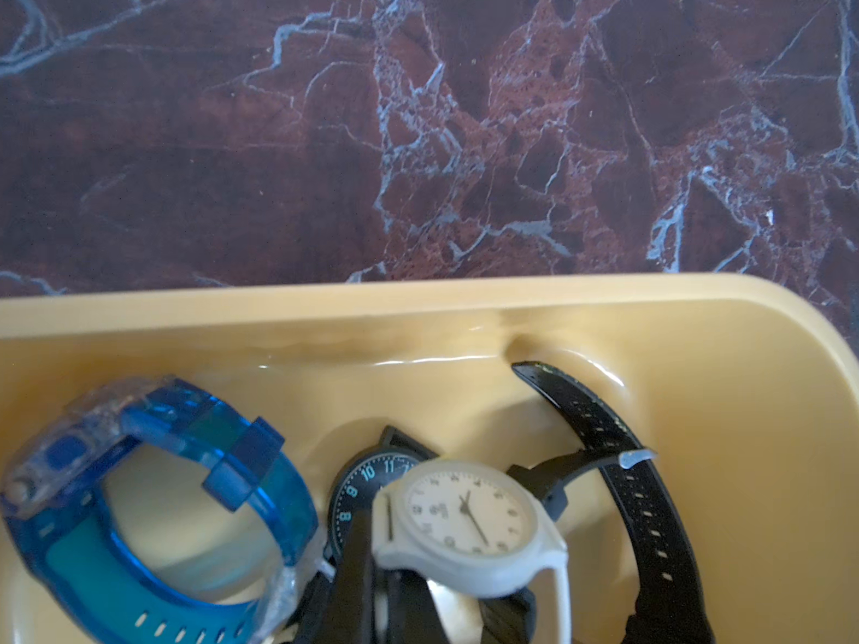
Input: Sweeping your eyes across from the left edge, would the blue watch located at (127,608) be seen before or after the midpoint?
Output: before
Input: Tap the black watch located at (666,629) on its left side, camera view. Does the black watch located at (666,629) end up closer or farther, relative to the blue watch located at (127,608)?
Output: farther
